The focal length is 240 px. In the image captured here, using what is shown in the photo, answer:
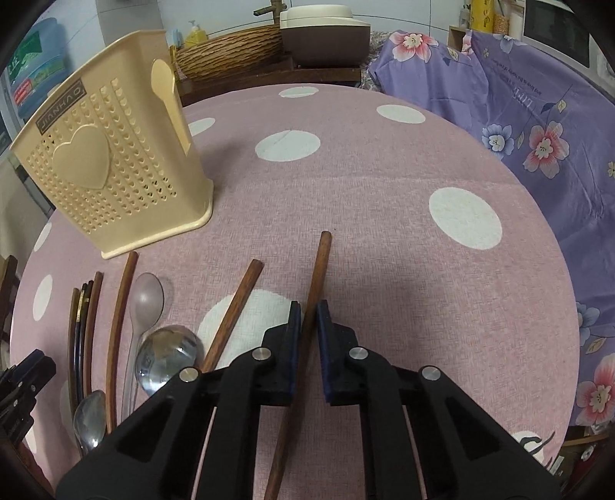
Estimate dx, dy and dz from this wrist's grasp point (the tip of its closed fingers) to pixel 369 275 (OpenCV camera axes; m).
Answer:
(0.037, -0.020, 0.013)

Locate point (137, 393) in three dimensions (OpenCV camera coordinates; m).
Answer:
(-0.112, 0.095, 0.102)

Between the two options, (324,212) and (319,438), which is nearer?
(319,438)

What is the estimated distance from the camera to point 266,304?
0.449 feet

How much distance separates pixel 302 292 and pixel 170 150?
12.5 cm

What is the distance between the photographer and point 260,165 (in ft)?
0.718

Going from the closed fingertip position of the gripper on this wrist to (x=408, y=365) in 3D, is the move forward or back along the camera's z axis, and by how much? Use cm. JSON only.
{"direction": "back", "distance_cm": 2.2}

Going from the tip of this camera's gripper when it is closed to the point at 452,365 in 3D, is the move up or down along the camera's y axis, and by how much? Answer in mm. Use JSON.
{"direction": "down", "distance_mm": 29}

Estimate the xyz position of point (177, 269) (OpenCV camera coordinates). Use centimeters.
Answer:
(-9.8, 1.6, 15.7)

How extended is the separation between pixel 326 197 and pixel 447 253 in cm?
10.2

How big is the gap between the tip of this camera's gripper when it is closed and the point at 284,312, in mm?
15

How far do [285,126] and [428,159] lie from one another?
0.175 m

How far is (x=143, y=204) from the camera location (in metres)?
0.146

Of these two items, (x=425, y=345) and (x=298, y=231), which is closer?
(x=425, y=345)

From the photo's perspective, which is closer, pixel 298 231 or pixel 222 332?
pixel 222 332

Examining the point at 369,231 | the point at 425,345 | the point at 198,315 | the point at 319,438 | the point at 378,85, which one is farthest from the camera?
the point at 378,85

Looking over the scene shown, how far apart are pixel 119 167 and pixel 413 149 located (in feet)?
0.874

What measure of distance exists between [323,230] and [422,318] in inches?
3.47

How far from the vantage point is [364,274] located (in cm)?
14.3

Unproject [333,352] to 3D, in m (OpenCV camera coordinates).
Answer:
(0.009, 0.037, 0.077)

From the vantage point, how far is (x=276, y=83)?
508mm

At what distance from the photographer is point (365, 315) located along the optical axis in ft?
0.418

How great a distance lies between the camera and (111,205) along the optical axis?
0.134 metres

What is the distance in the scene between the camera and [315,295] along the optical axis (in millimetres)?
136

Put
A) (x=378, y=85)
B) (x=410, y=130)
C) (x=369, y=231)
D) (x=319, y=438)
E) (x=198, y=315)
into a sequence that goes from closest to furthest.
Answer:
(x=319, y=438) < (x=198, y=315) < (x=369, y=231) < (x=410, y=130) < (x=378, y=85)

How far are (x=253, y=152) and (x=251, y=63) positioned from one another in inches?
21.13

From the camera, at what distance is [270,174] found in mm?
209
